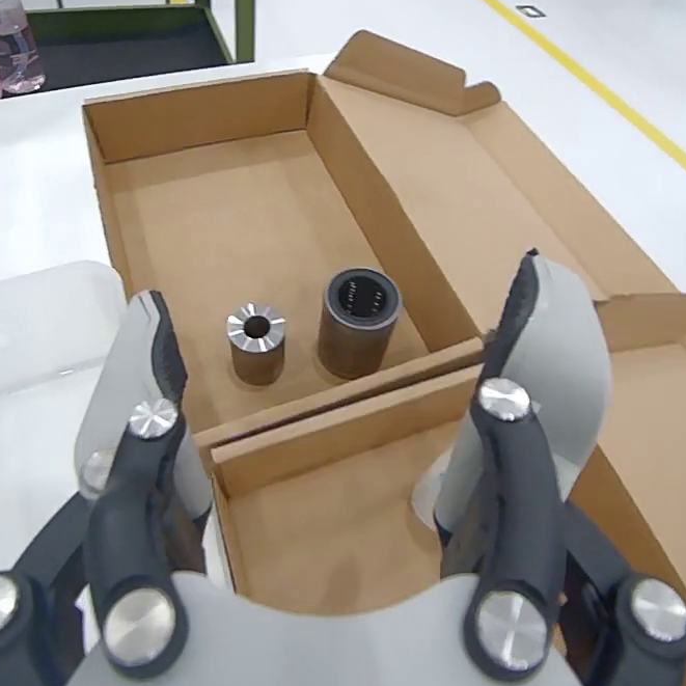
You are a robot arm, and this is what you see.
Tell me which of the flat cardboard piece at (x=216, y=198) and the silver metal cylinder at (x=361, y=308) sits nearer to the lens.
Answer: the silver metal cylinder
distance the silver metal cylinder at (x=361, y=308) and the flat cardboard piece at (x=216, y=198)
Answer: 19.4 centimeters
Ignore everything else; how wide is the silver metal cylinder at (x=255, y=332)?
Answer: 3.5 centimeters
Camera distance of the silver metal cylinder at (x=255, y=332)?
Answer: 34.1 centimeters
